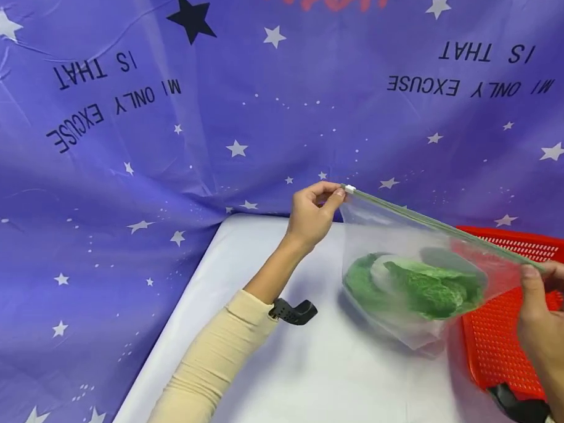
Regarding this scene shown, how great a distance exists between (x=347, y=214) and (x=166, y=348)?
17.16 inches

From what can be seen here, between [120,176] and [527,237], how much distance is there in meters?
0.780

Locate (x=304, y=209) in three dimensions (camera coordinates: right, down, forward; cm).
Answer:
(3.2, -0.4, 40.7)

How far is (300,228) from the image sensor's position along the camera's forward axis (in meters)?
0.403

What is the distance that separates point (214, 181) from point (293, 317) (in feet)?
1.297

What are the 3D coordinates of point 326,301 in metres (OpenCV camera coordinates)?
(0.095, 0.211, 0.604)

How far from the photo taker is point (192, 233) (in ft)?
2.370

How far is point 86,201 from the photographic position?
1.401ft

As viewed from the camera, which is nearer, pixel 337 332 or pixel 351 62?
pixel 351 62

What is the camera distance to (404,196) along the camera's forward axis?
0.671 m

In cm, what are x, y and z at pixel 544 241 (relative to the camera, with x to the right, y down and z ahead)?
(55.4, 7.0, 56.1)

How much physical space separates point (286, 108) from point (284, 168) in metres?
0.162

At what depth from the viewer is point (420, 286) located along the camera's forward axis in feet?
1.239

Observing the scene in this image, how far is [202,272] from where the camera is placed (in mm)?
670

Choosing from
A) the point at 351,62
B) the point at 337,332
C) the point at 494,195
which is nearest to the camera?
the point at 351,62

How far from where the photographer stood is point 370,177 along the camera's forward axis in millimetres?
626

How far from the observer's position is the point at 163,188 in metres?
0.587

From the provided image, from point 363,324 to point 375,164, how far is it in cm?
36.1

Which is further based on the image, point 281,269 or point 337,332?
point 337,332

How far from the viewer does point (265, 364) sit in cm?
53.7

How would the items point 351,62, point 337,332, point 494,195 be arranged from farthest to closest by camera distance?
point 494,195 > point 337,332 > point 351,62

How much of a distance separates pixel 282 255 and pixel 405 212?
176 mm
